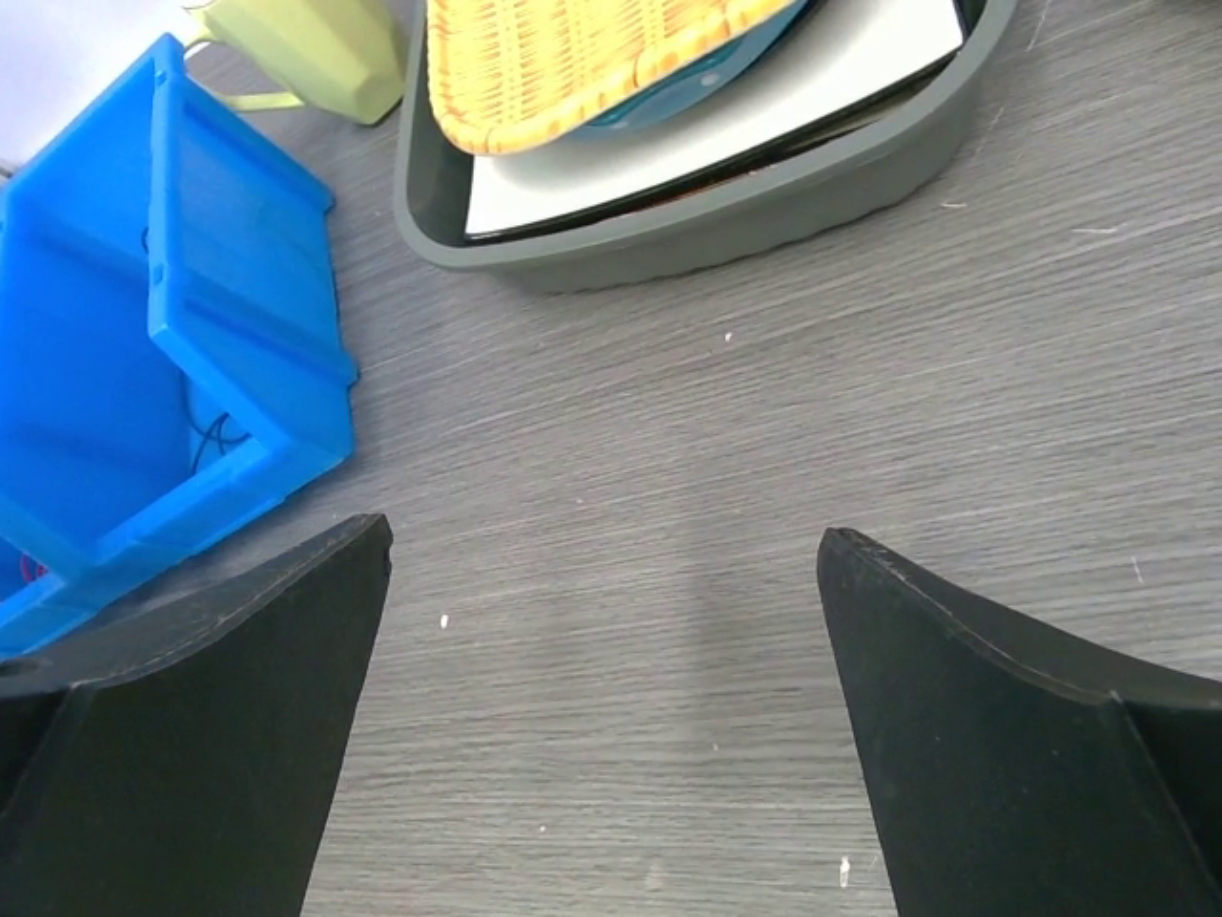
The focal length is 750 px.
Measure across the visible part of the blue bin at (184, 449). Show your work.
Physical size ≈ 26.8 cm
Edges: (178, 44), (178, 560)
Apparent size = 560 − 44 = 516 px
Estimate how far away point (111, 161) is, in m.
0.425
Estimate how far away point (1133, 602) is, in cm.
21.4
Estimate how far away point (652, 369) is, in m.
0.316
